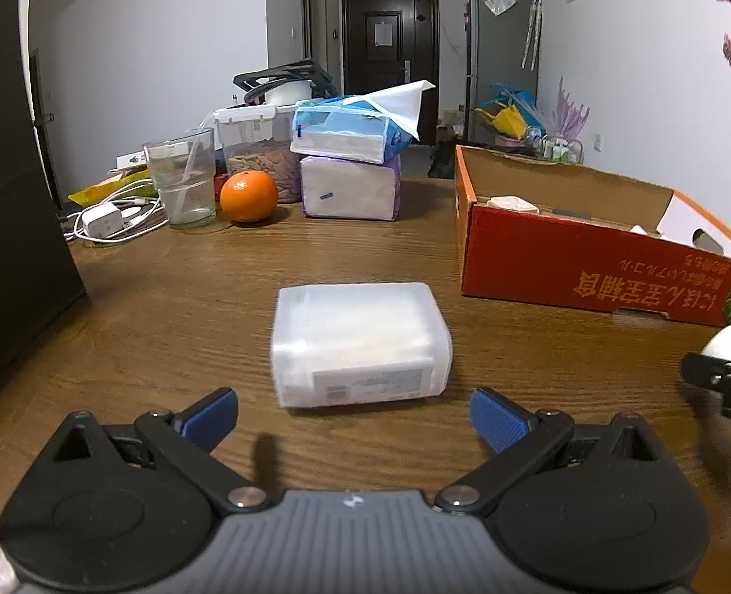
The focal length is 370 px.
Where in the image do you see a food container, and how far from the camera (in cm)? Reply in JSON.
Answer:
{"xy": [254, 145], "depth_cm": 39.9}

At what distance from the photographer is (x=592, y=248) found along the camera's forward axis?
0.217m

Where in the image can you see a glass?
(180, 184)

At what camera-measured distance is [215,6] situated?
6.097 ft

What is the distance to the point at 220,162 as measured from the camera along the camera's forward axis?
433mm

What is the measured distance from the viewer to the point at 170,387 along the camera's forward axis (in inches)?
7.42

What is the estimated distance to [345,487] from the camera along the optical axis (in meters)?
0.144

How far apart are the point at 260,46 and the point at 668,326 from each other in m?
2.737

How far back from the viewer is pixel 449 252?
32.5 centimetres

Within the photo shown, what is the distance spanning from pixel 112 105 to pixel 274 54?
1544 mm

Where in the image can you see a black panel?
(10, 194)

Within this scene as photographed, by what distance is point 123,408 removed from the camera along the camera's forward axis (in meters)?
0.172

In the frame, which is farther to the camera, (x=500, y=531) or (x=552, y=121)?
(x=552, y=121)

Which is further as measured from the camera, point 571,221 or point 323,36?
point 323,36

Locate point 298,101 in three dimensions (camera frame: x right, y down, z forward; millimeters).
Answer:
(-76, -224, 372)

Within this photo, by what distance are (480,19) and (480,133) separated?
96.2cm

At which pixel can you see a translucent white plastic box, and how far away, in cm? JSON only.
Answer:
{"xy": [359, 342], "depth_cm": 16.5}

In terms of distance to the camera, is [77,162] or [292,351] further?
[77,162]

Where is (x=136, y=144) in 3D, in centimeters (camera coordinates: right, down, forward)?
(-196.2, -131.8, 250.2)

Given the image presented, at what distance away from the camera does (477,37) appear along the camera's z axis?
2.188 meters

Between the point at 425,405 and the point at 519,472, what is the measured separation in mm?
118
